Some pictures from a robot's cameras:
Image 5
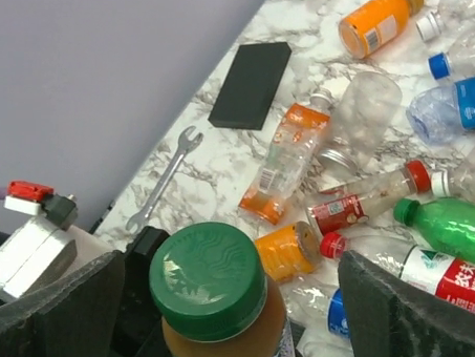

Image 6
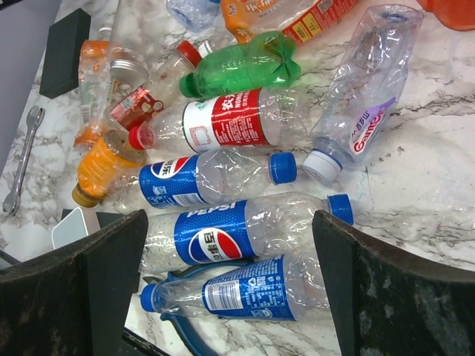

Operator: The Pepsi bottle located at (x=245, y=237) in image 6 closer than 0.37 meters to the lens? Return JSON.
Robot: {"answer": true}
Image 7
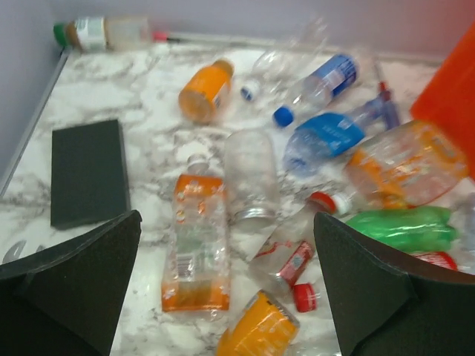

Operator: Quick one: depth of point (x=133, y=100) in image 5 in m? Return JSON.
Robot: {"answer_m": 0.776}
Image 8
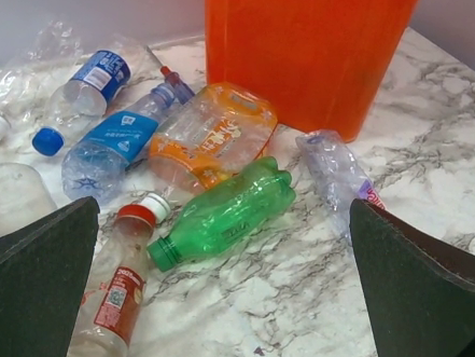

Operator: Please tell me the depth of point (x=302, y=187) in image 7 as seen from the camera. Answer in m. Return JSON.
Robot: {"answer_m": 0.445}
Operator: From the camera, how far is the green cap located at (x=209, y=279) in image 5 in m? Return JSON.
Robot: {"answer_m": 0.141}
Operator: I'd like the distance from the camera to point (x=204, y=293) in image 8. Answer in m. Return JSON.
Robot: {"answer_m": 0.411}
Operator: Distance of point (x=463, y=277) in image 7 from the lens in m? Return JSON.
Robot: {"answer_m": 0.068}
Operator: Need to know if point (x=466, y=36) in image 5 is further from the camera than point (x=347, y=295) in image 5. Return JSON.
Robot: {"answer": true}
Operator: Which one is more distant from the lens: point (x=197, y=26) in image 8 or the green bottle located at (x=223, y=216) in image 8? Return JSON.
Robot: {"answer": "point (x=197, y=26) in image 8"}
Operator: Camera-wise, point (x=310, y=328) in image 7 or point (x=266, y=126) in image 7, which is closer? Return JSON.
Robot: {"answer": "point (x=310, y=328) in image 7"}
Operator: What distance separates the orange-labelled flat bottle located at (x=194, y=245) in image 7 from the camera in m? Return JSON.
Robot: {"answer_m": 0.360}
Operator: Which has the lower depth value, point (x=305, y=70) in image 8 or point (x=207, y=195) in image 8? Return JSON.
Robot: {"answer": "point (x=207, y=195) in image 8"}
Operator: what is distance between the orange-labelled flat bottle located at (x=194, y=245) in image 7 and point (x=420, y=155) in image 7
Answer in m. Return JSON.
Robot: {"answer_m": 0.345}
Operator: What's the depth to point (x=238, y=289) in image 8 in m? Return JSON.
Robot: {"answer_m": 0.418}
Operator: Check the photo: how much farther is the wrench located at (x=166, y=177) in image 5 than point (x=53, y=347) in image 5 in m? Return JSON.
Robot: {"answer_m": 0.645}
